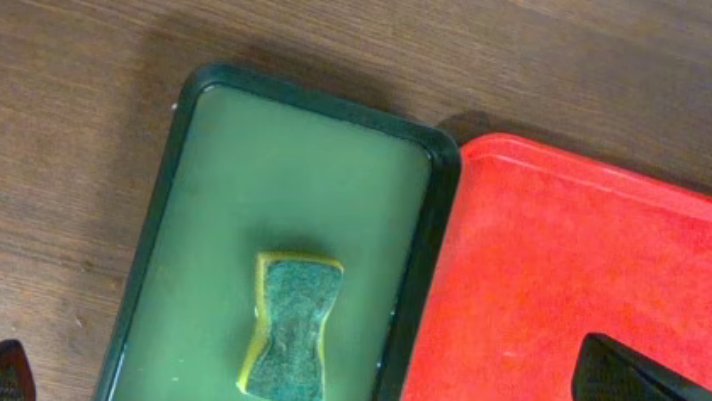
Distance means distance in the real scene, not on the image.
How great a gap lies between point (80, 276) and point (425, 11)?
12.15 inches

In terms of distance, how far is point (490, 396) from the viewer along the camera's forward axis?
1.384 ft

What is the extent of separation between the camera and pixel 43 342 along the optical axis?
1.137 ft

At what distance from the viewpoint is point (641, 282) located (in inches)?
17.87

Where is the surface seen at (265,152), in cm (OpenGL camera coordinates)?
(-6.2, 3.4, -37.6)

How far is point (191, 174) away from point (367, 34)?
163 millimetres

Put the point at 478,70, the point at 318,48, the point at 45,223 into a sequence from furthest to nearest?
1. the point at 478,70
2. the point at 318,48
3. the point at 45,223

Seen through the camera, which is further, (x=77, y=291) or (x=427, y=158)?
(x=427, y=158)

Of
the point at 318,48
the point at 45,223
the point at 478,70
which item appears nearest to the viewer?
the point at 45,223

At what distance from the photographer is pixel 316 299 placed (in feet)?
1.182

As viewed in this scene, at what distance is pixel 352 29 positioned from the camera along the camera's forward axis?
398mm

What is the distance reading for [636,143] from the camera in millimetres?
457

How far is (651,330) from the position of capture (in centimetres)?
45.6

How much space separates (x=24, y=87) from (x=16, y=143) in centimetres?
3.8

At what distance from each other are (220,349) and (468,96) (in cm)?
25.5

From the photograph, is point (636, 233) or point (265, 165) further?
point (636, 233)

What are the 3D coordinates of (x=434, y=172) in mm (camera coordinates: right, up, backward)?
(54, 20, -396)

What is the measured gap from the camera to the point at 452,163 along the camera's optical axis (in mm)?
376

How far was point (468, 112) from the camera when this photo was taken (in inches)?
16.55

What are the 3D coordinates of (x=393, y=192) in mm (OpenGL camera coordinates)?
(26, 6, -398)

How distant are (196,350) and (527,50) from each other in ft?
1.082

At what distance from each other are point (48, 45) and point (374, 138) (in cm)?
23.1
